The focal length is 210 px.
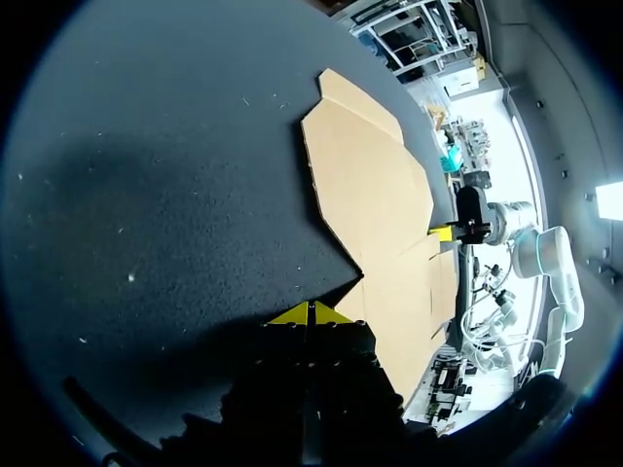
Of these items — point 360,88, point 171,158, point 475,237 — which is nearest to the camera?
point 171,158

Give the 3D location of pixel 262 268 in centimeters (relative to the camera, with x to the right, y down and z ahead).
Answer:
(-2.2, 1.7, 8.8)

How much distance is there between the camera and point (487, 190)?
311.8 centimetres

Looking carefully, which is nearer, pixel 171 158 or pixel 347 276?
pixel 171 158

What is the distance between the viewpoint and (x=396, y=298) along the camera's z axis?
166 mm

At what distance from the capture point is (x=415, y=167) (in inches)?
10.45

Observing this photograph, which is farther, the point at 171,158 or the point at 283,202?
the point at 283,202

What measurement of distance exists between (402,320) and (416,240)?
0.093 m

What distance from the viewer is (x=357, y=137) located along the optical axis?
164 millimetres

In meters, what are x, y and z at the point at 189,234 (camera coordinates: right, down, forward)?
(-0.046, 0.002, 0.067)

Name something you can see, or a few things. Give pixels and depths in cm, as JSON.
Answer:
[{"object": "blank", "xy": [376, 195], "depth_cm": 16.3}]

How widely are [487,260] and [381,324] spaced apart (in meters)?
4.720

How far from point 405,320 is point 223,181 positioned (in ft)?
0.644

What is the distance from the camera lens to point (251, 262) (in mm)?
84

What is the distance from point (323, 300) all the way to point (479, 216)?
0.342 m

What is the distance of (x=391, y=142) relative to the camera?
22.3cm

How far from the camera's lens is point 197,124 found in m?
0.072

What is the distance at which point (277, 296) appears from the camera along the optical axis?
0.091 m
